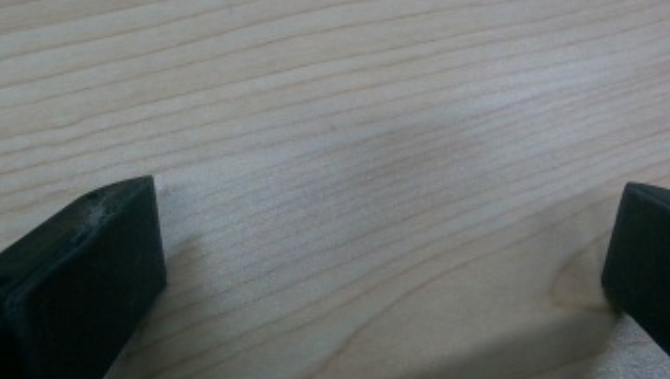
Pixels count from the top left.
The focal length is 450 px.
Q: Can you tell how far the spot at pixel 311,336 is from the camera?
A: I'd estimate 9 cm.
Q: Checking: how far is the spot at pixel 275,180 from the spot at pixel 42,188?
A: Best guess: 6 cm.
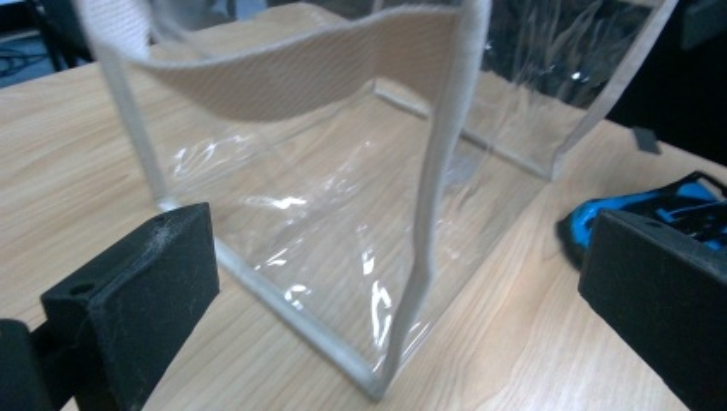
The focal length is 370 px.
Q: Can you tell how far the spot at pixel 453,322 is from the camera?
A: I'd estimate 22 cm.
Q: Checking: how far is the spot at pixel 38,71 from the spot at pixel 453,322?
A: Best guess: 173 cm.
